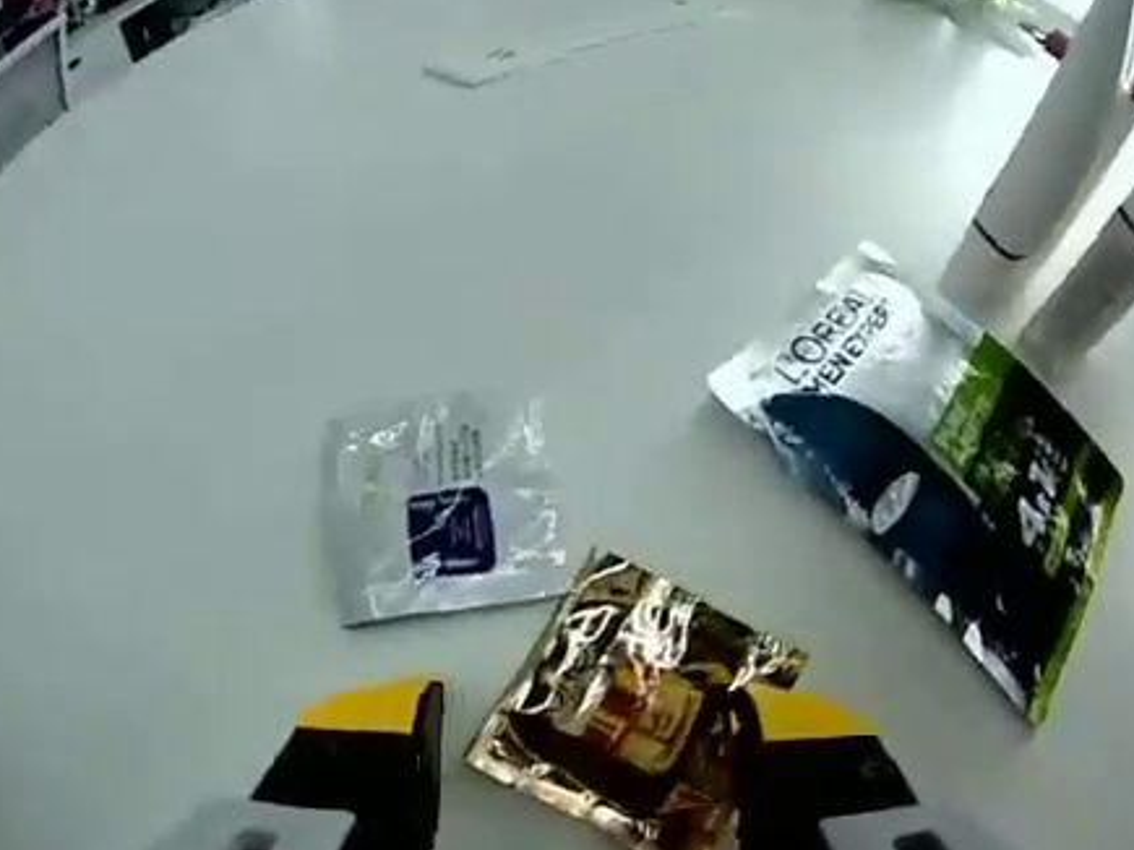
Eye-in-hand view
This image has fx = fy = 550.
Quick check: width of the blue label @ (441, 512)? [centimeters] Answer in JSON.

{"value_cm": 2.3}

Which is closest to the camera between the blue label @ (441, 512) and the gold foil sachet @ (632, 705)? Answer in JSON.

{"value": "gold foil sachet"}

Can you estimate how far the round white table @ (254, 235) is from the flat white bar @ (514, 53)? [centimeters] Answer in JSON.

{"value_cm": 20.1}

